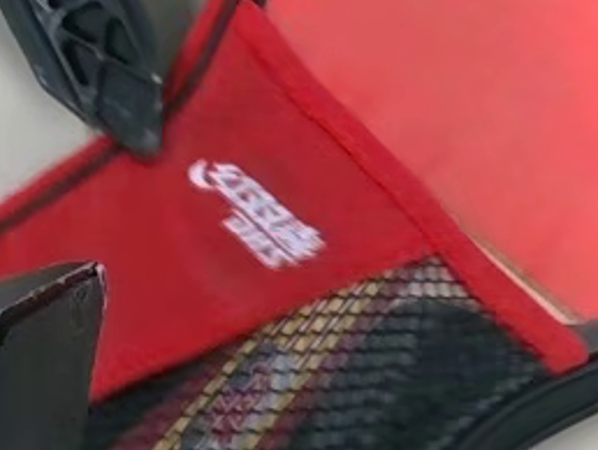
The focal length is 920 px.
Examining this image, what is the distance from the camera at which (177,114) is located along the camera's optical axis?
0.781 ft

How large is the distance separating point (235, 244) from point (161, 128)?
35 millimetres

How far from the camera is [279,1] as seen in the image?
260mm

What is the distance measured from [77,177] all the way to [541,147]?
130mm

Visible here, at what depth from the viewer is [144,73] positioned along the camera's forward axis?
0.226m

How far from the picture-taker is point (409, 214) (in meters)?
0.239

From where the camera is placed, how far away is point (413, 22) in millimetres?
269

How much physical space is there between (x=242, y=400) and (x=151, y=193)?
0.184 ft

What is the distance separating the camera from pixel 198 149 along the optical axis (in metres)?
0.235

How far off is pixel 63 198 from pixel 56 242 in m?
0.011

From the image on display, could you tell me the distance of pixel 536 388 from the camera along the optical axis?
229mm

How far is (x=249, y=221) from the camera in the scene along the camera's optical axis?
231 mm

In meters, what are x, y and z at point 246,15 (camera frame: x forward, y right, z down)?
(0.250, -0.014, -0.058)

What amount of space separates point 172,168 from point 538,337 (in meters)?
0.103

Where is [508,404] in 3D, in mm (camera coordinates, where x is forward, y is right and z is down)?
(225, 51, 44)

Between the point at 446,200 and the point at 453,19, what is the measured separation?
6.0 cm

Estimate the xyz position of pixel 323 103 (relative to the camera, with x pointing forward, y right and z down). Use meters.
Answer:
(0.245, 0.007, -0.033)

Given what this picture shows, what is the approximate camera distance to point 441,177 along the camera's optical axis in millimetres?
252
